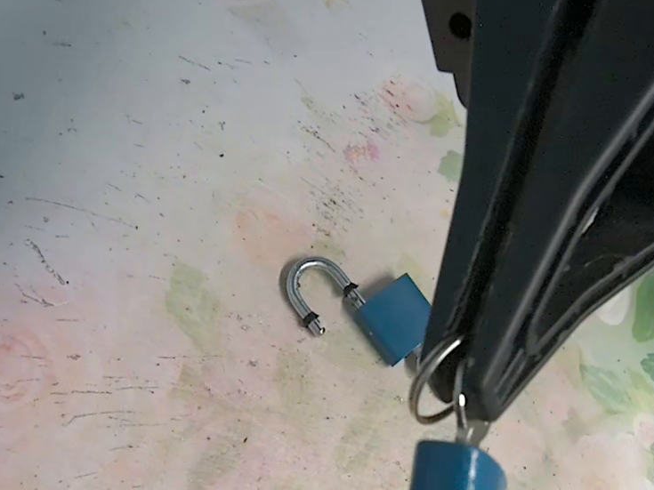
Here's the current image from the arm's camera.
The distance between the camera and the spot at pixel (425, 368) comes out to ten centimetres.
Looking at the spot at pixel (308, 470) and the spot at pixel (589, 108), the camera sits closer to the spot at pixel (589, 108).
Of the pair the spot at pixel (511, 214) and the spot at pixel (40, 196), the one farther out is the spot at pixel (40, 196).
